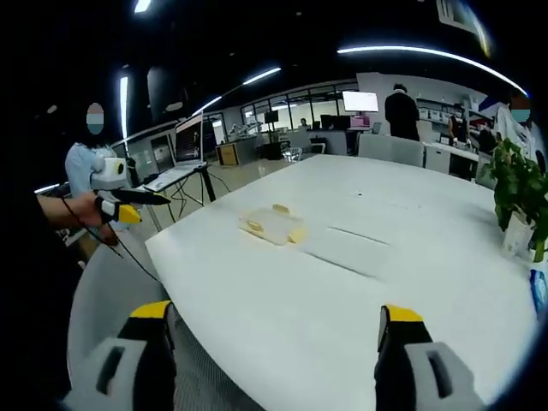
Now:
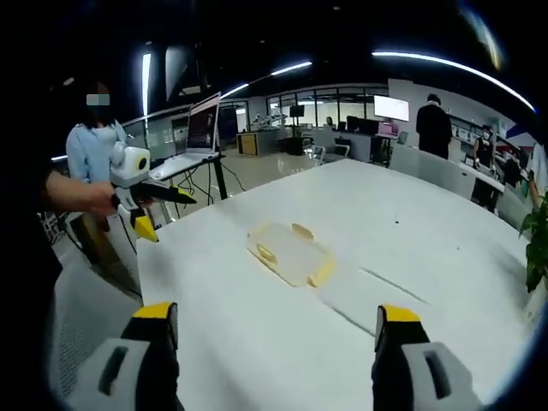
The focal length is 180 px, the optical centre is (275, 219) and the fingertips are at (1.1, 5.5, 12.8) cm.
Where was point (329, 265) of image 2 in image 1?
[303, 228]
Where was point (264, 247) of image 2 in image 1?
[253, 222]
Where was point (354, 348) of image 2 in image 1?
[332, 278]
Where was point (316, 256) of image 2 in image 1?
[293, 224]
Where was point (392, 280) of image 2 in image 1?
[357, 232]
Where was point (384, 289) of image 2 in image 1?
[351, 239]
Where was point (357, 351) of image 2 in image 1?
[334, 280]
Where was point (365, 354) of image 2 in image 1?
[340, 282]
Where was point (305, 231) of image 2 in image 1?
[283, 208]
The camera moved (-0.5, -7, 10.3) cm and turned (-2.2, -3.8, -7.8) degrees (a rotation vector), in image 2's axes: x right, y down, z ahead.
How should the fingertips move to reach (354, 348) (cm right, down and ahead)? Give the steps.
Match in image 1: (332, 278)
Lens distortion: too large to triangulate
Depth by eye ≈ 17.8 cm
Right of the camera ≈ 10.6 cm
Down from the camera ≈ 17.2 cm
Offset = (right, down, depth) - fingertips = (10.6, 17.2, 17.8) - (1.1, 5.5, 12.8) = (9.5, 11.7, 5.0) cm
Between the fingers? no
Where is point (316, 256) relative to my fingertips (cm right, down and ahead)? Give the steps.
Match in image 1: (293, 224)
Lens distortion: small
Corrected for the turn = (293, 224) rotated by (2.2, 3.8, 7.8) degrees = (305, 220)
Disparity in y = 220 - 256 = -36 px
Pixels from centre = 220 - 219 = 1 px
Depth = (focal length * move down - pixels from centre * move ahead) / disparity = (180 * (-7) - 1 * 10.3) / (-36) = (-1260 - 10.3) / (-36) = -1270.3 / (-36) = 35.3 cm
Right of the camera ≈ 8.3 cm
Down from the camera ≈ 7.5 cm
Offset = (right, down, depth) - fingertips = (8.3, 7.5, 35.3) - (1.1, 5.5, 12.8) = (7.2, 2.0, 22.5) cm
Between the fingers? no
